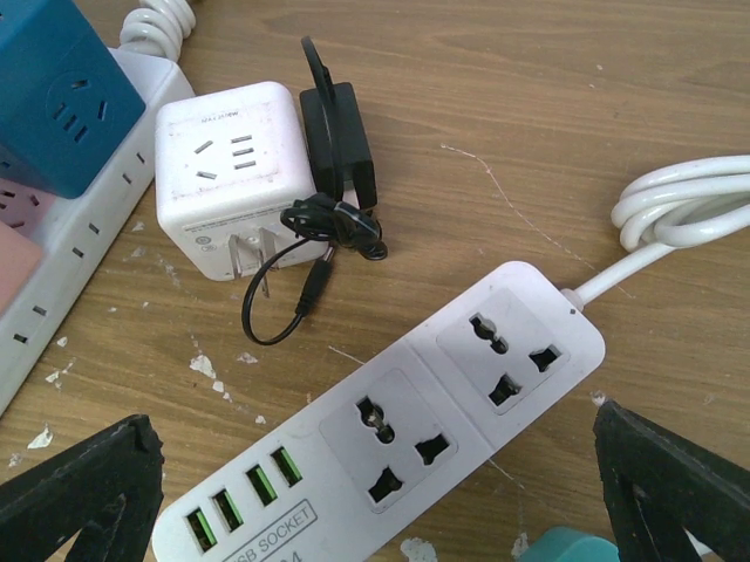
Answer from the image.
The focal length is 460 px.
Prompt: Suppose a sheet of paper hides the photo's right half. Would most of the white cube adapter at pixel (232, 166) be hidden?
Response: no

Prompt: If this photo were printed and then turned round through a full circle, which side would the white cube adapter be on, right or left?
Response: left

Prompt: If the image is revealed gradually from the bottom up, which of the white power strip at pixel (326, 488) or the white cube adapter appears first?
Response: the white power strip

